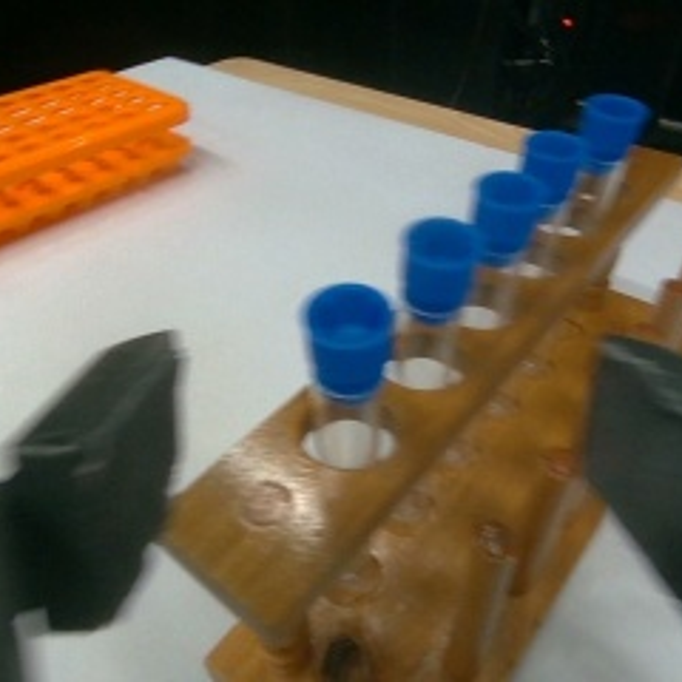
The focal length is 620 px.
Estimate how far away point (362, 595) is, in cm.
18.4
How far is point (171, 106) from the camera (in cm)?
41.8
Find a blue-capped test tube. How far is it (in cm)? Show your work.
Pixel: (348, 311)
Edges: (314, 376), (382, 376)
Apparent size = 382 - 314 = 68 px
Real size ≈ 1.3 cm
Depth = focal length * real size / apparent size = 620 * 1.3 / 68 = 11.9 cm
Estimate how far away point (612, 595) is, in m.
0.19
